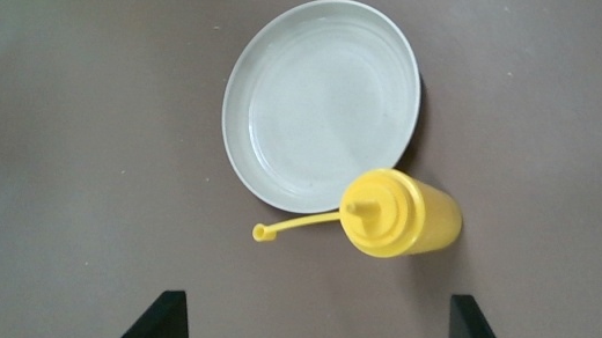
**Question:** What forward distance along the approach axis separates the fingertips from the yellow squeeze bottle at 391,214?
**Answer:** Around 2.6 in

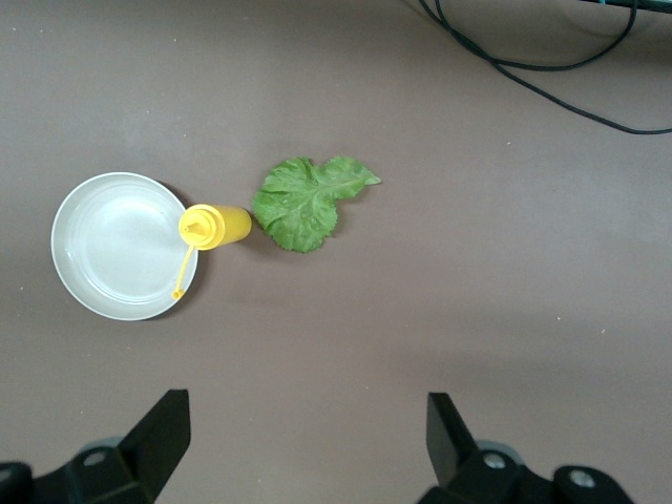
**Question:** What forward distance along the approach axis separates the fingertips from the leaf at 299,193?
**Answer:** Around 15.1 in

